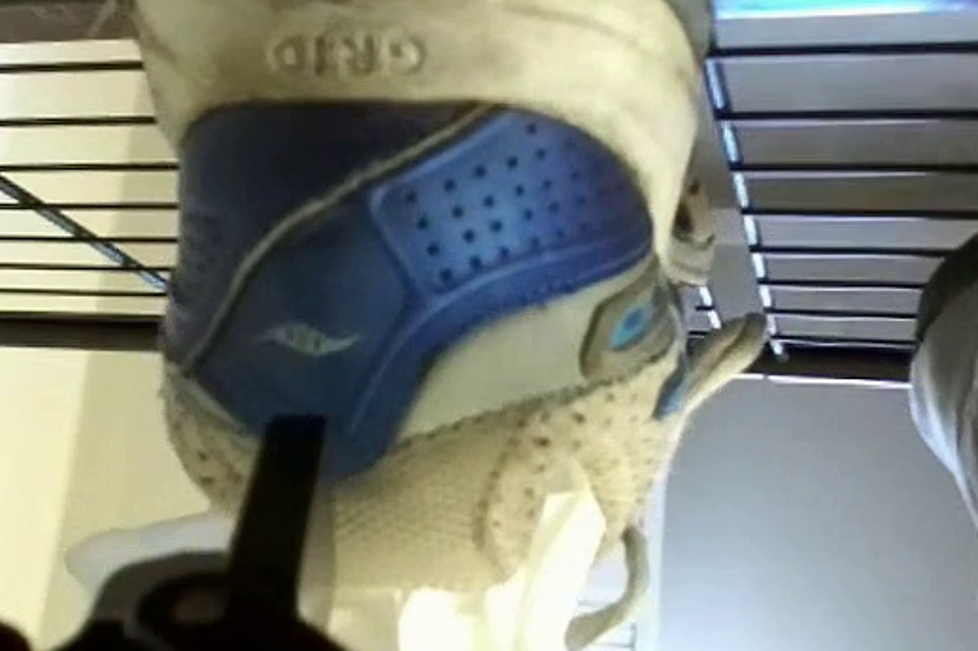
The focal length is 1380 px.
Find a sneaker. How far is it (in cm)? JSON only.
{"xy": [420, 17], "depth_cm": 16.9}
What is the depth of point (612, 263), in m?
0.185
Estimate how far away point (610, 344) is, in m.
0.186
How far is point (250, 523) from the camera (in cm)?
12.8
